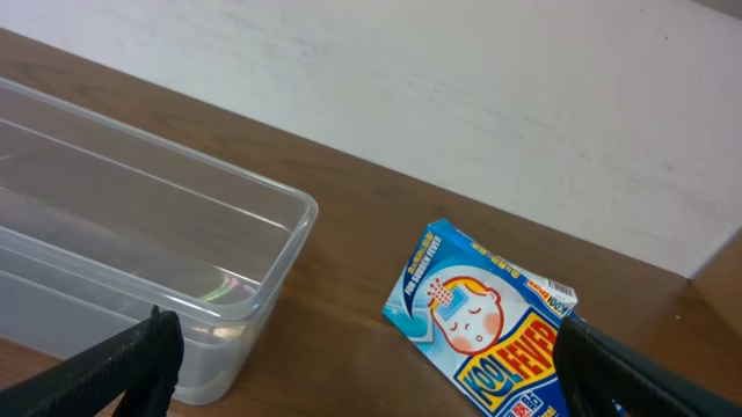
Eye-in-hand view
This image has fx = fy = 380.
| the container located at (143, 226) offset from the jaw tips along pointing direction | 8 inches |
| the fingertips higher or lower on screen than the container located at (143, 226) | lower |
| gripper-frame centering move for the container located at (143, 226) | 8 inches left; 3 inches down |
